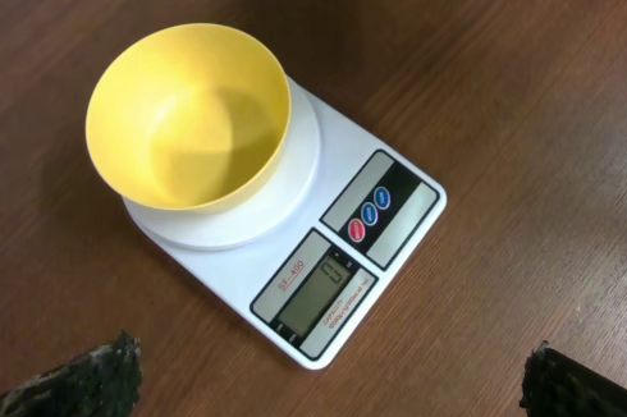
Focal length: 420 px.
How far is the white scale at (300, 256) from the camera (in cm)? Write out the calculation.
Actual size: about 15.1 cm
Edge pixels: (217, 294), (354, 123)
Size in pixels = sqrt((354 - 217)^2 + (294 - 123)^2) = 219 px
Depth = focal length * actual size / size in pixels = 420 * 15.1 / 219 = 29.0 cm
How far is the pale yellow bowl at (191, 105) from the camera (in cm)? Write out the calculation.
Actual size: about 11.4 cm
Edge pixels: (188, 24), (188, 209)
Size in pixels = 209 - 24 = 185 px
Depth = focal length * actual size / size in pixels = 420 * 11.4 / 185 = 25.9 cm
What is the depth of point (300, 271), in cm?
27.2
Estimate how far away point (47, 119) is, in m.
0.339
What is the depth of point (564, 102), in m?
0.324
